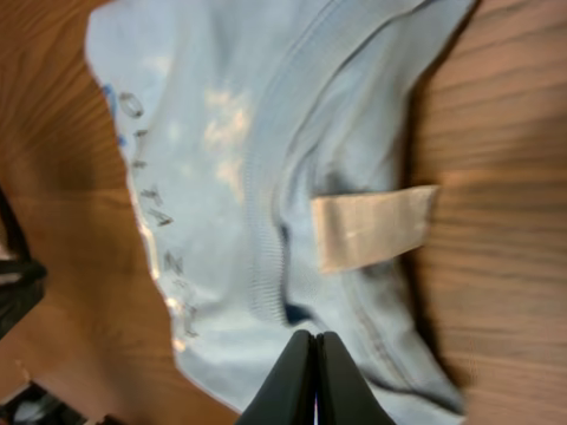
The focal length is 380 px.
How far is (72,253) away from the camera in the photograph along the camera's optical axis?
1.416ft

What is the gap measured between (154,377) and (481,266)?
0.391 m

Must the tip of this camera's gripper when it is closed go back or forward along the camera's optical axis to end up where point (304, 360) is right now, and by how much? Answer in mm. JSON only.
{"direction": "back", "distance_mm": 20}

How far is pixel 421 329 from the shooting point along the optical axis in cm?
18.4

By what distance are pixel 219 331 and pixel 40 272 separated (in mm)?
155

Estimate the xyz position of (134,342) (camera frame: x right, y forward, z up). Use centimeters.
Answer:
(-16.0, 42.8, -14.1)

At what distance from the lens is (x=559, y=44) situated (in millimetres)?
110

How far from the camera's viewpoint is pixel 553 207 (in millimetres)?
128

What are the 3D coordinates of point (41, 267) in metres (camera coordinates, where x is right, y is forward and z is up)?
(-0.181, 0.303, -0.041)

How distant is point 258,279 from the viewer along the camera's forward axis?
202mm

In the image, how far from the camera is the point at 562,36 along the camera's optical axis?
108 mm

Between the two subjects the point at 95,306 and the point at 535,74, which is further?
the point at 95,306

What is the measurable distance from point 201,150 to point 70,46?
153mm

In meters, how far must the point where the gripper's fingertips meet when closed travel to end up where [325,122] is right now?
0.091

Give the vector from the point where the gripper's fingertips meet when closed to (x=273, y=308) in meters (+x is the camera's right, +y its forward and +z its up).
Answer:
(-0.012, 0.108, -0.016)

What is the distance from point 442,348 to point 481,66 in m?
0.130

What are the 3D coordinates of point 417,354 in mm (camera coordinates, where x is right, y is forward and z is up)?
(64, 176, -67)

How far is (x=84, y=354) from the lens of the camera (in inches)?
22.29

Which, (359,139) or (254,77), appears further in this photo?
(254,77)

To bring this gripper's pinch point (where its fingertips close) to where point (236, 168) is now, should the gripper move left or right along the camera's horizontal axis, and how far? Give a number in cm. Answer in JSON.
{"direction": "left", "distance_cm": 3.0}

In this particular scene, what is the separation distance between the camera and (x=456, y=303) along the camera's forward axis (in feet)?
0.545

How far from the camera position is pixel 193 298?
24.4 cm

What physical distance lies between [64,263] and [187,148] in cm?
33.8

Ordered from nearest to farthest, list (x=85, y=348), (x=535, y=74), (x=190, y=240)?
(x=535, y=74), (x=190, y=240), (x=85, y=348)

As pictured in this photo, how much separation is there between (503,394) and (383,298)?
0.245 ft

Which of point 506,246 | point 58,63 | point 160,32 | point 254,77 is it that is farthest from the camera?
point 58,63

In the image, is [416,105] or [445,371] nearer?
[416,105]
